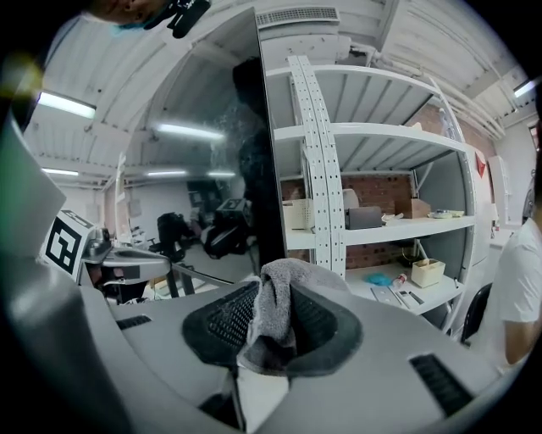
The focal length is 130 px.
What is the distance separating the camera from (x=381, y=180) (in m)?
0.969

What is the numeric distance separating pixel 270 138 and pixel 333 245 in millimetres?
430

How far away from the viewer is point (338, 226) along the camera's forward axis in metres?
0.437

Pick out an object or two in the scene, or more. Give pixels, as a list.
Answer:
- grey cloth (271,326)
- small open box (428,271)
- brown box (415,207)

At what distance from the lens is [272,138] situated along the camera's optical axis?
0.125 m

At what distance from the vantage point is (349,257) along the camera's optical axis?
1034 millimetres

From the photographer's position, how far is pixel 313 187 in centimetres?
44.3

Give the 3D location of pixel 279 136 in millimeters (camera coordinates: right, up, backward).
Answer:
(21, 322, -463)

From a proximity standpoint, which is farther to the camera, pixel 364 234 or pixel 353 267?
pixel 353 267

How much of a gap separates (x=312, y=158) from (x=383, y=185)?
102.6 cm

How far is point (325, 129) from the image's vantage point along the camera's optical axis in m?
0.430

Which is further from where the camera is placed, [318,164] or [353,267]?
[353,267]

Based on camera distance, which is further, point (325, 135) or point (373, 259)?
point (373, 259)

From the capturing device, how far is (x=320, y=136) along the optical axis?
0.433 metres

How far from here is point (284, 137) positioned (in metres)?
0.460

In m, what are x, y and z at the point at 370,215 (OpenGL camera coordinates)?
(0.373, 0.006, -0.430)

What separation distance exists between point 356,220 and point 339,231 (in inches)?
3.42

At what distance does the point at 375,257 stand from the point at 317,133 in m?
1.182
